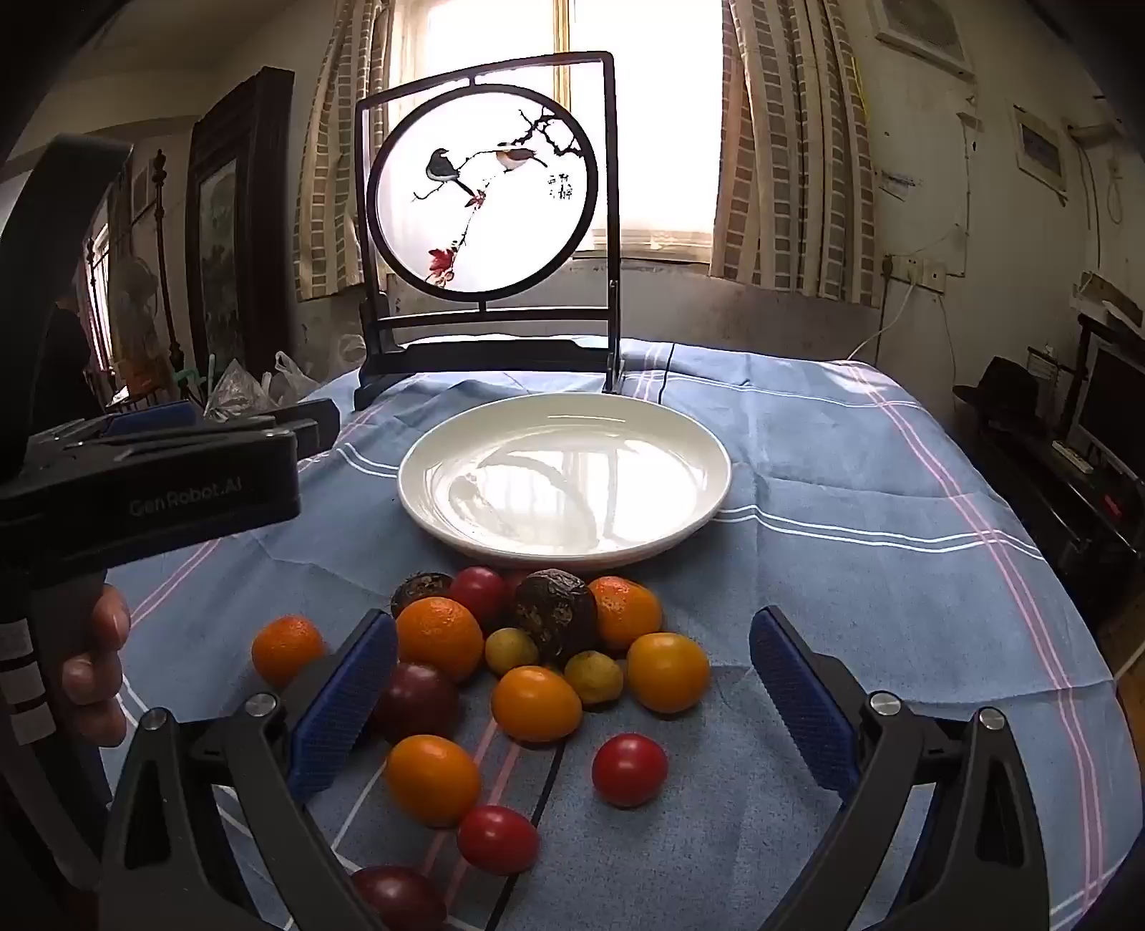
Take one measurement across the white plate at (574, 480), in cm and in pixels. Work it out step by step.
Real span: about 24.1 cm
Opposite edges: (398, 480), (729, 480)
Span in the image = 729 - 398 = 331 px
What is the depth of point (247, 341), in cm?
124.0
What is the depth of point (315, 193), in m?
0.904
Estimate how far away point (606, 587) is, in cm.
21.6
